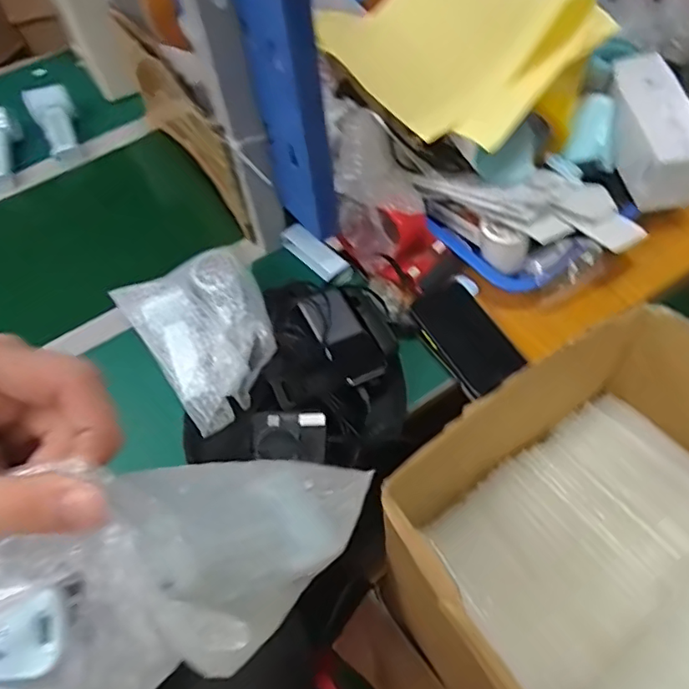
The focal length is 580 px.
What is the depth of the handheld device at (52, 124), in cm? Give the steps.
Opposite edges: (39, 87), (73, 151)
Actual span ≈ 11.5 cm
Span in pixels = √((73 - 39)² + (151 - 87)²) = 72 px
Distance from the camera = focal length × actual span / span in pixels = 580 × 11.5 / 72 = 92.6 cm
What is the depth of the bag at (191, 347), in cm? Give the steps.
Opposite edges: (122, 286), (217, 431)
Actual span ≈ 19.6 cm
Span in pixels = √((217 - 122)² + (431 - 286)²) = 173 px
Distance from the camera = focal length × actual span / span in pixels = 580 × 19.6 / 173 = 65.7 cm
